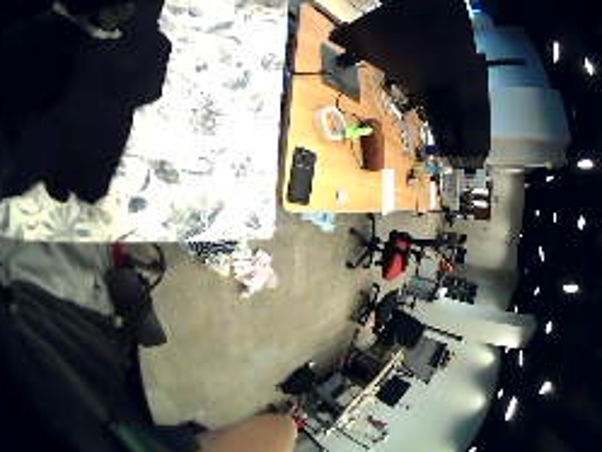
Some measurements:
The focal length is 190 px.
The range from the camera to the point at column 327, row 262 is 70.3 in.
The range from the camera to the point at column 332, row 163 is 24.4 in.
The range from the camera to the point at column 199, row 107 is 10.7 in.
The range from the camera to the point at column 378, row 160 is 27.4 in.
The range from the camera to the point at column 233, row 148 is 13.2 in.
